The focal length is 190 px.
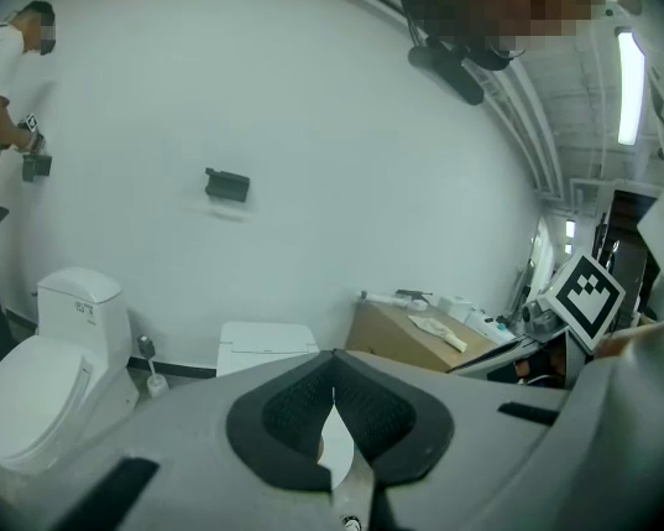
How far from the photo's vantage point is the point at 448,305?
1257 mm

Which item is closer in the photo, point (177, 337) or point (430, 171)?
point (177, 337)

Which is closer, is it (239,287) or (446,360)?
(446,360)

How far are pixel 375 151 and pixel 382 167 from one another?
0.312 feet

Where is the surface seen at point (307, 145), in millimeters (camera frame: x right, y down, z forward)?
(-110, -545, 752)

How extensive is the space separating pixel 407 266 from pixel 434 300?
1.308ft

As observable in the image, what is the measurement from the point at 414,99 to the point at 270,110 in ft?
2.917

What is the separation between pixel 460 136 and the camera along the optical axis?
1083 mm

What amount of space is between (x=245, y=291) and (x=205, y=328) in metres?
0.299

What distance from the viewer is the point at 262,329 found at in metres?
0.768

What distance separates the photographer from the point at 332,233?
0.923 meters

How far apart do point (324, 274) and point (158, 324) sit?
35.63 inches

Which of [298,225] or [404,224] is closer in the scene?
[298,225]

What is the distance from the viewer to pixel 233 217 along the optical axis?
0.730 metres

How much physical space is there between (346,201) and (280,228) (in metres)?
0.357

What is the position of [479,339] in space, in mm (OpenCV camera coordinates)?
(809, 412, 845)

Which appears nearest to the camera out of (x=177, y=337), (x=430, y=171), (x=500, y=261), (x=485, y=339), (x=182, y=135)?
(x=182, y=135)

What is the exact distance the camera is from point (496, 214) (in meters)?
1.549

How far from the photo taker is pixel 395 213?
3.396 ft

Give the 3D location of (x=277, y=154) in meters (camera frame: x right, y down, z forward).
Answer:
(-0.235, -0.485, 0.718)

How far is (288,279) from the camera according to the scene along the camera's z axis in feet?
2.976

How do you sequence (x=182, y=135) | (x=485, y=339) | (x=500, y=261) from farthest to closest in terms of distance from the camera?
(x=500, y=261), (x=485, y=339), (x=182, y=135)

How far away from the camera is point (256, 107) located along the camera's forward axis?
61.7 cm
